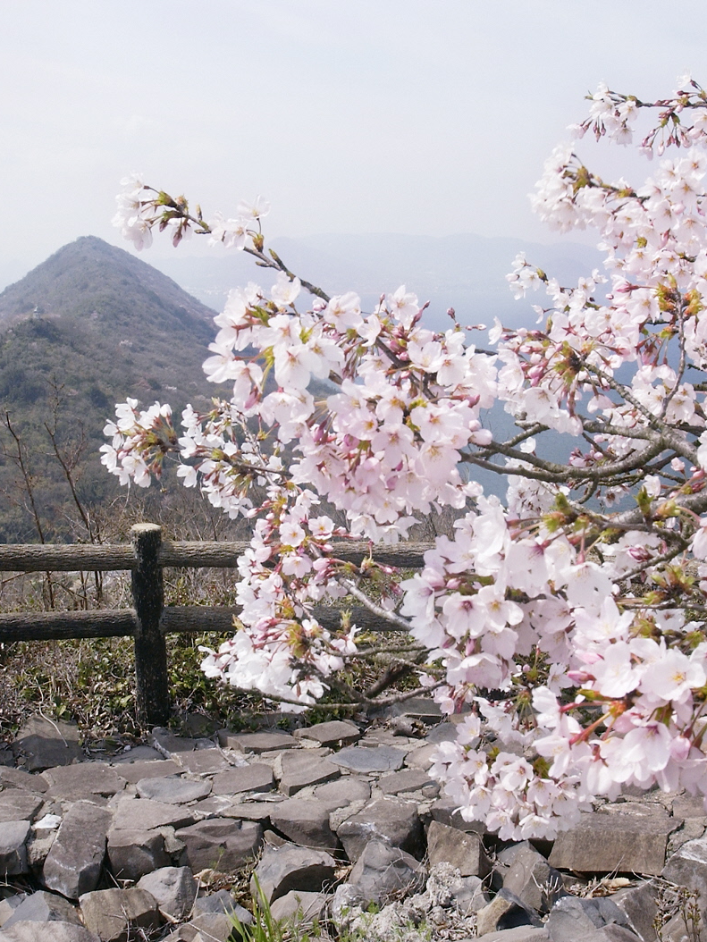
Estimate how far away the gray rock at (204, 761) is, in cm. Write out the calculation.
Opposite edges: (171, 758), (222, 752)
True size ≈ 25.3 cm
Apparent size = sqrt((222 - 171)^2 + (758 - 752)^2) = 51 px
Focal length ≈ 810 px
Depth = focal length * true size / apparent size = 810 * 25.3 / 51 = 401.8 cm
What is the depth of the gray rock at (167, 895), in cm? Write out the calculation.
Opposite edges: (145, 874), (186, 917)
True size ≈ 21.9 cm
Apparent size = sqrt((186 - 145)^2 + (917 - 874)^2) = 59 px
Depth = focal length * true size / apparent size = 810 * 21.9 / 59 = 300.7 cm
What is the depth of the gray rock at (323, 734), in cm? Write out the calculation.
Opposite edges: (293, 733), (360, 733)
True size ≈ 35.4 cm
Apparent size = 360 - 293 = 67 px
Depth = focal length * true size / apparent size = 810 * 35.4 / 67 = 428.0 cm
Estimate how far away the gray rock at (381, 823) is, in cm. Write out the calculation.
Opposite edges: (336, 829), (422, 830)
True size ≈ 34.6 cm
Apparent size = sqrt((422 - 336)^2 + (830 - 829)^2) = 86 px
Depth = focal length * true size / apparent size = 810 * 34.6 / 86 = 325.9 cm
